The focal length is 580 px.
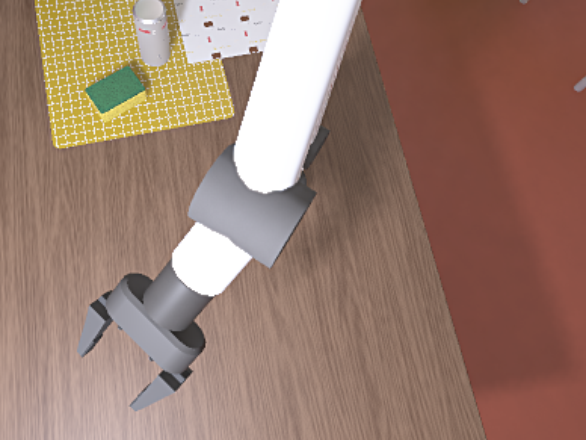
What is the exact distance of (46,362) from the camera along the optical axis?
0.840 meters

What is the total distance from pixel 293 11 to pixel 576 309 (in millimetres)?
1712

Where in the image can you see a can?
(151, 30)

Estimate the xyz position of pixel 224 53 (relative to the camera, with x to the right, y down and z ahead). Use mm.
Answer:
(-126, -304, 1029)

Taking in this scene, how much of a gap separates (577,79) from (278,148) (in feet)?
6.541

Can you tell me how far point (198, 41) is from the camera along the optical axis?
3.375ft

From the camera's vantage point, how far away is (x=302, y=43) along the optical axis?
33.8 centimetres

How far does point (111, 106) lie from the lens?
92.8cm

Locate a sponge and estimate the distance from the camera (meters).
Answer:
[117,94], 0.936 meters

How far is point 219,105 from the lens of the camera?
39.29 inches

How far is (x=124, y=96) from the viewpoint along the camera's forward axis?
93.7 cm

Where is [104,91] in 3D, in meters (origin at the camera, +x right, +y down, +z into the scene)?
(-0.315, -0.215, 0.934)

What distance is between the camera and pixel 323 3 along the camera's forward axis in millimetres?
330

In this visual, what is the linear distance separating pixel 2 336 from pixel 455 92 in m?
1.592

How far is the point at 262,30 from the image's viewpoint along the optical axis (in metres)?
1.054
